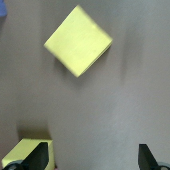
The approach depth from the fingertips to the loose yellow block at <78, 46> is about 4 centimeters.
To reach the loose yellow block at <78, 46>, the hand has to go left.
